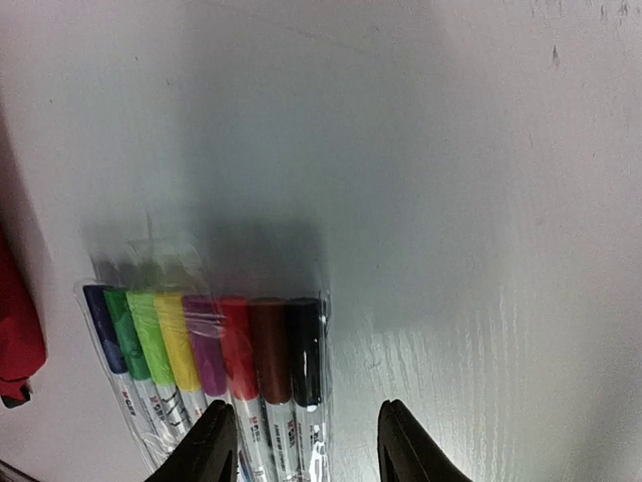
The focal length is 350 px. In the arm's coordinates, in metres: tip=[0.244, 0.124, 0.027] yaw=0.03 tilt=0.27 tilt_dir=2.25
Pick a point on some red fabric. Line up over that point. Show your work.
Red fabric: at (23, 353)
Going straight down, the gripper lands at: (333, 358)
Offset right in the image ≈ -0.168 m
Offset up in the image ≈ -0.020 m
Image right, in the arm's axes = (cos(yaw), sin(yaw)) = (cos(0.03), sin(0.03)) = (1.000, 0.030)
Image up, in the arm's axes = (-sin(yaw), cos(yaw)) = (-0.030, 1.000)
Move = offset right * image right + offset up * image up = -0.168 * (1.000, 0.030) + (-0.020) * (-0.030, 1.000) = (-0.167, -0.025) m
Goal = tip + move = (0.244, 0.124) + (-0.167, -0.025) = (0.077, 0.099) m
Distance to move = sqrt((-0.167)^2 + (-0.025)^2) = 0.169 m
Lined up already (within 0.02 m)? 0.169 >= 0.02, so no
